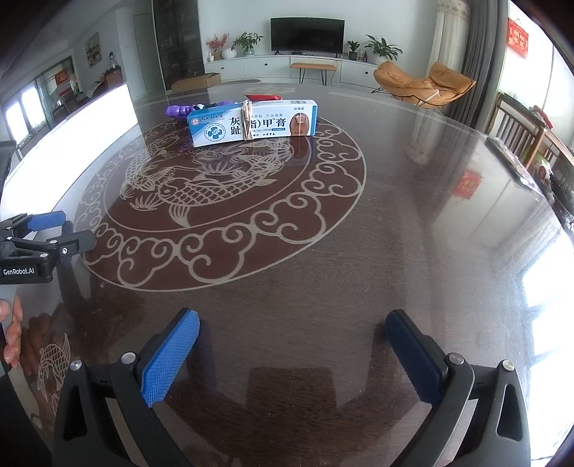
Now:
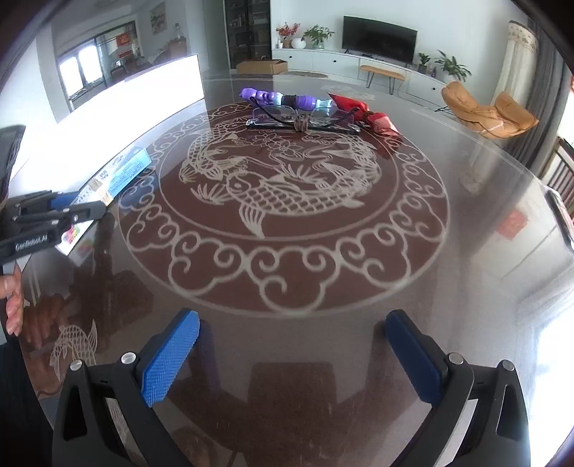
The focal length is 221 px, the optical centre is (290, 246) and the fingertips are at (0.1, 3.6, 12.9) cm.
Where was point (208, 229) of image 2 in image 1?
[145, 231]
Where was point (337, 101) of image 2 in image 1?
[253, 100]
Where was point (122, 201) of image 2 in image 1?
[76, 228]
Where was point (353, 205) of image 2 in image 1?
[266, 183]
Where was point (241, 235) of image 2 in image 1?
[171, 229]
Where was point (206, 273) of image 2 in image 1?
[146, 266]
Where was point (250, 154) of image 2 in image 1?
[177, 163]
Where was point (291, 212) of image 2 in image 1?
[211, 201]
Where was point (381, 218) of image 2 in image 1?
[294, 188]
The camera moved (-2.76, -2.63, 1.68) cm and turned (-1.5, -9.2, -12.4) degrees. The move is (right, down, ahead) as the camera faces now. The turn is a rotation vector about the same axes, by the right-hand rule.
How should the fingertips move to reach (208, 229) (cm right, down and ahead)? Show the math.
In image 1: (145, 231)
Lens distortion: too large to triangulate
Depth ≈ 15.1 cm
Right of the camera ≈ -5.9 cm
Down from the camera ≈ -1.2 cm
From the fingertips = (right, down, depth) - fingertips = (-5.9, -1.2, 15.1) - (0.1, 3.6, 12.9) = (-6.0, -4.8, 2.2) cm
Would closing now pinch that exact spot? no
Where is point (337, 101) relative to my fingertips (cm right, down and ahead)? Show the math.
In image 1: (253, 100)
Lens distortion: too large to triangulate
Depth ≈ 24.7 cm
Right of the camera ≈ 6.3 cm
Down from the camera ≈ -19.5 cm
From the fingertips = (right, down, depth) - fingertips = (6.3, -19.5, 24.7) - (0.1, 3.6, 12.9) = (6.2, -23.1, 11.8) cm
Would closing now pinch that exact spot? no
